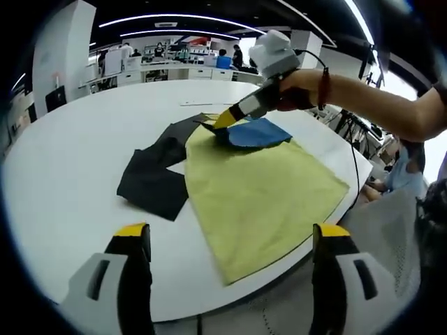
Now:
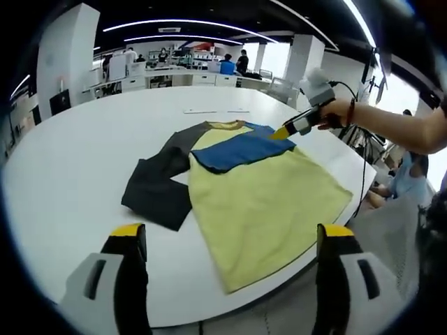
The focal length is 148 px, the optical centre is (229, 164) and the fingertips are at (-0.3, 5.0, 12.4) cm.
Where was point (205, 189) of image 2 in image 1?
[201, 179]
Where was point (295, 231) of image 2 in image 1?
[292, 221]
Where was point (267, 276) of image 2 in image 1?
[266, 266]
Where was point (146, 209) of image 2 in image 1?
[142, 199]
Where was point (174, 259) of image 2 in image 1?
[171, 250]
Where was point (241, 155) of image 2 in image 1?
[237, 146]
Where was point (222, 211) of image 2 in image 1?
[219, 201]
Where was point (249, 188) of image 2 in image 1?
[245, 177]
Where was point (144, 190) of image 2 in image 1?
[140, 180]
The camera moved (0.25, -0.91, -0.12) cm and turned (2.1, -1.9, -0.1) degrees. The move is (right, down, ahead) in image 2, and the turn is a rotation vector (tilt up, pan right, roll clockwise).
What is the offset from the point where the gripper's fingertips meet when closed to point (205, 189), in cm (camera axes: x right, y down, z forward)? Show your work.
In image 1: (201, 179)
Lens distortion: small
With the camera's turn undone = (201, 179) rotated by (-2.1, 1.9, 0.1) degrees = (206, 184)
Disparity in y = 184 - 189 = -5 px, too small to triangulate
Depth by eye ≈ 25.6 cm
Right of the camera ≈ -4.3 cm
Down from the camera ≈ 4.3 cm
From the fingertips = (right, down, depth) - fingertips = (-4.3, 4.3, 25.6) - (-0.3, 5.0, 12.4) = (-4.0, -0.7, 13.2) cm
Between the fingers? no
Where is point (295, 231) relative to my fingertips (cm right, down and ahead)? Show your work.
In image 1: (292, 221)
Lens distortion: too large to triangulate
Depth by eye ≈ 21.1 cm
Right of the camera ≈ 10.8 cm
Down from the camera ≈ 11.1 cm
From the fingertips = (right, down, depth) - fingertips = (10.8, 11.1, 21.1) - (-0.3, 5.0, 12.4) = (11.1, 6.1, 8.7) cm
Between the fingers? no
